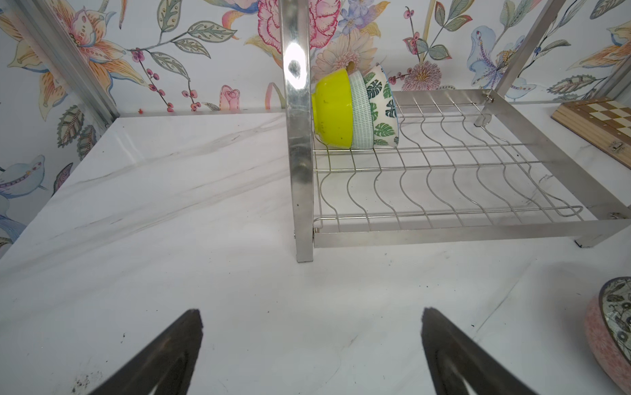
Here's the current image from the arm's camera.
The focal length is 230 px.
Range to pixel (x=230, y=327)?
roughly 24.9cm
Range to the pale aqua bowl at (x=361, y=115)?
roughly 31.7cm
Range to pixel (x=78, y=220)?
roughly 32.7cm
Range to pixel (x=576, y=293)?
roughly 27.9cm
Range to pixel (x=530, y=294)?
roughly 27.7cm
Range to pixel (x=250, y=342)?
roughly 24.1cm
